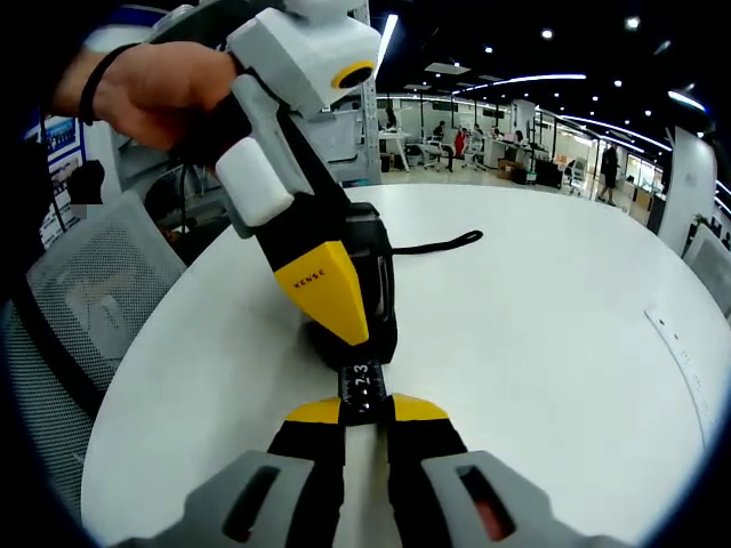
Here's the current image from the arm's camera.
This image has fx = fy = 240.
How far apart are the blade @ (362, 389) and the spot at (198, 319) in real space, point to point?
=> ~0.178 metres
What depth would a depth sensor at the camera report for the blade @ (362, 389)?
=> 0.117 metres or so.
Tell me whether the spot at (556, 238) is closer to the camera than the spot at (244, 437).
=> No
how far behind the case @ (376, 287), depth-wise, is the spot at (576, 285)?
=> That's about 0.066 metres.
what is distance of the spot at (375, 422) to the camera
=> I'd estimate 0.111 metres.
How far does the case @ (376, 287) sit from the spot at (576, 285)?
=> 0.227 metres
